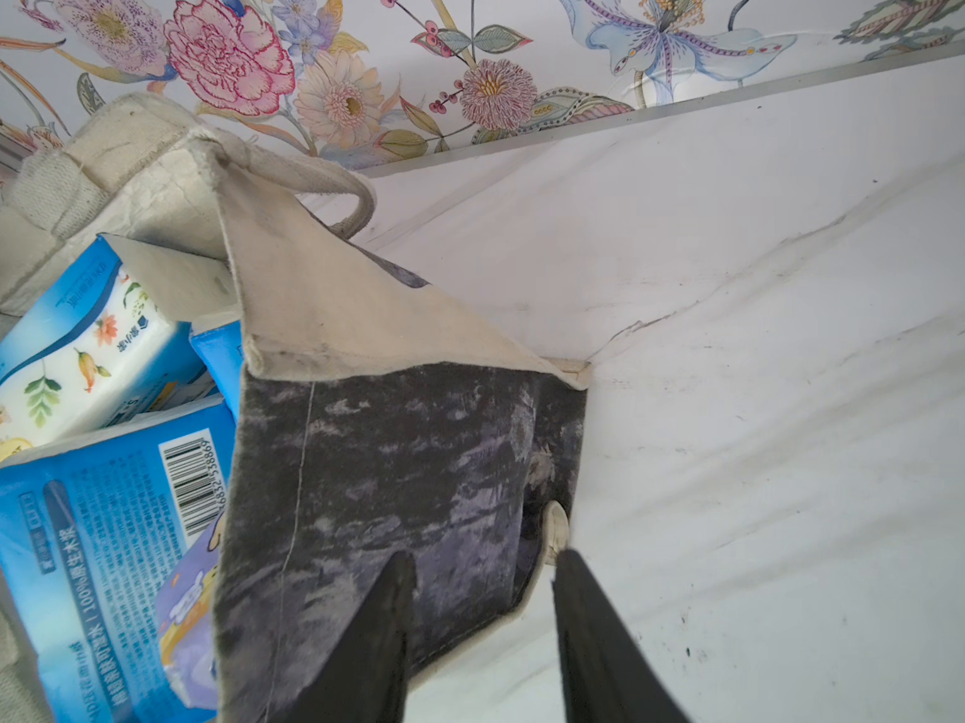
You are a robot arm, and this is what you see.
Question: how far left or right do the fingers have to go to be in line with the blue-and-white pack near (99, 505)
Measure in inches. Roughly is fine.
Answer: 7 inches left

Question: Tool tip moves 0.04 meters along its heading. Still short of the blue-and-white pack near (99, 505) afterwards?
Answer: Yes

